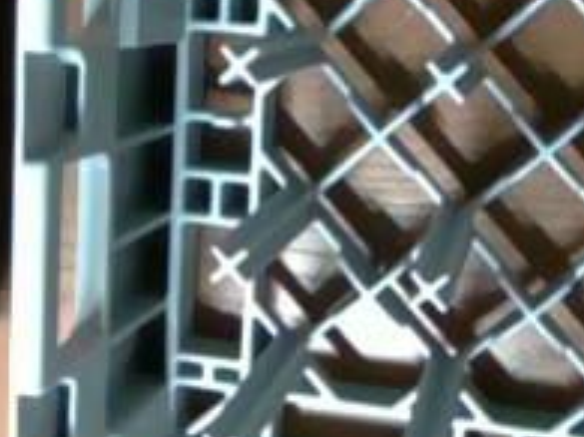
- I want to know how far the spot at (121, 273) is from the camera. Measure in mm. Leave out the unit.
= 326
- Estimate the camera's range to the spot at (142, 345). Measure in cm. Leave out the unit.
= 35.6
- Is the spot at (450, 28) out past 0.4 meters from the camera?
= No.
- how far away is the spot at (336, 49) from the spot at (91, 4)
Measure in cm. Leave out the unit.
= 9.0
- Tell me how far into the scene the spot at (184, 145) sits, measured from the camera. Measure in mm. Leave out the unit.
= 338
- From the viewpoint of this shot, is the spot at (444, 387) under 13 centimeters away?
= No.
